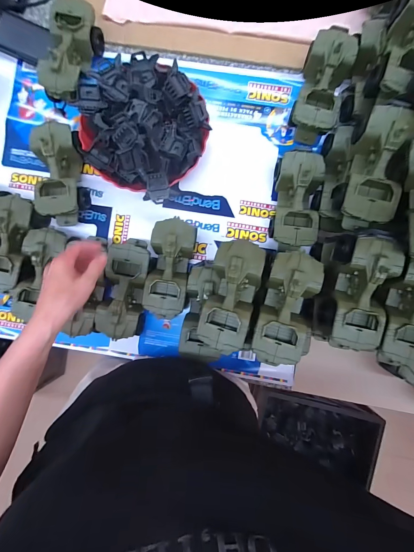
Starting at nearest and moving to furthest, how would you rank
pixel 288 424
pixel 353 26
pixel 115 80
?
pixel 115 80 → pixel 353 26 → pixel 288 424

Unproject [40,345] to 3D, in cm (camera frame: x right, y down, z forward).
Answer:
(-19.5, 8.1, 30.8)

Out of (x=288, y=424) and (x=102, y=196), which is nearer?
(x=102, y=196)

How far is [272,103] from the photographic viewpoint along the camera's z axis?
21.35 inches

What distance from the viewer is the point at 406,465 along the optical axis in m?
1.268

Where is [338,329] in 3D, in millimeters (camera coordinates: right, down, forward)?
(204, 82, 406)

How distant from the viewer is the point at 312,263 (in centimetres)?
41.0

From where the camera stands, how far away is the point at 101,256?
38.9cm

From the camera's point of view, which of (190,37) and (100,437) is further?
(190,37)

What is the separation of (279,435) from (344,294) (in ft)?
2.748

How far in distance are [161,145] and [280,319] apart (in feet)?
1.202

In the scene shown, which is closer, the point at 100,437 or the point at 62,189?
the point at 100,437

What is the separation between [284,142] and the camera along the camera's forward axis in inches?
21.40

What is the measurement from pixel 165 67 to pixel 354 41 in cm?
33.8

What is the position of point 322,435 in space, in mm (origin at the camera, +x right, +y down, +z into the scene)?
(444, 612, 1012)

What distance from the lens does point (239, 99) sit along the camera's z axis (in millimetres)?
546

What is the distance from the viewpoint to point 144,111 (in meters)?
0.473

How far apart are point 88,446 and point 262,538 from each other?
147 millimetres

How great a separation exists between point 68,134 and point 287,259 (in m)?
0.458

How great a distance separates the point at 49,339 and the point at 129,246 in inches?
8.47

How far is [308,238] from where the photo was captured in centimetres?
47.3

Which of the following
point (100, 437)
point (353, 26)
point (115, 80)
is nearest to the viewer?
point (100, 437)

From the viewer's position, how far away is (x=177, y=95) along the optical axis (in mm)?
477
